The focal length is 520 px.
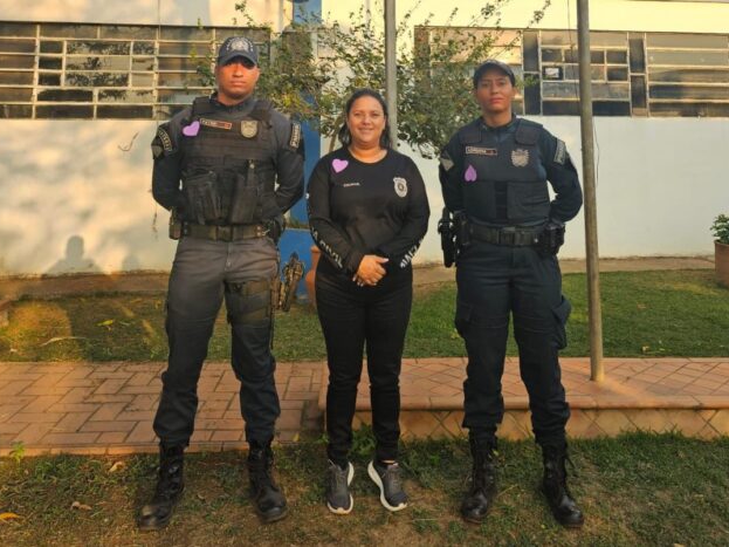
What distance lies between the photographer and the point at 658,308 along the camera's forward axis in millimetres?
6296

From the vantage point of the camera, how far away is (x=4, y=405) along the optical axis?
3.59 metres

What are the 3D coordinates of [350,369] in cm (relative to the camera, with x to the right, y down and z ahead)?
(-7, 45, 247)

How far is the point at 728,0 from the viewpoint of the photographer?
10.1 m

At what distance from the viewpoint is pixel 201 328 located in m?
2.48

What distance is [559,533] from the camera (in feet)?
7.64

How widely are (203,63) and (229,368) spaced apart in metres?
4.07

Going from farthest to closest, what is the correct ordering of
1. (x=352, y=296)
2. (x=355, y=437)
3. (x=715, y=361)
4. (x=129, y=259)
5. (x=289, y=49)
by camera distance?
(x=129, y=259), (x=289, y=49), (x=715, y=361), (x=355, y=437), (x=352, y=296)

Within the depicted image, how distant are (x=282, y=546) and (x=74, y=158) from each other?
921 cm

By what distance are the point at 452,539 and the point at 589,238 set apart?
6.65ft

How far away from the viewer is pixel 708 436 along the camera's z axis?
3079 millimetres

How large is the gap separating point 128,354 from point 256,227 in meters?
3.02

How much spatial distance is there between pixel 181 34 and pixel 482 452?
31.2ft

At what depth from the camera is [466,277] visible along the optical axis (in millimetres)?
2552

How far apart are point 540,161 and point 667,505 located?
1.76m

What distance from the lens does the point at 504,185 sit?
2.47 m

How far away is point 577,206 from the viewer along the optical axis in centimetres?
259

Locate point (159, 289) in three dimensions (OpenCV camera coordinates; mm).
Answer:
(-3178, 254, 8181)

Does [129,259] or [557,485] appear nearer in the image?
[557,485]

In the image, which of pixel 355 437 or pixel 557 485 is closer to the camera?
pixel 557 485

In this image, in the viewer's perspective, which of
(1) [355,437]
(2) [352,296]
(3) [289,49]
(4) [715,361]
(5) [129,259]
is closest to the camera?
(2) [352,296]

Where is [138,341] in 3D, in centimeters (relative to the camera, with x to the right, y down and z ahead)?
(-227, 68, 531)

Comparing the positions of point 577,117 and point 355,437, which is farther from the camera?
point 577,117
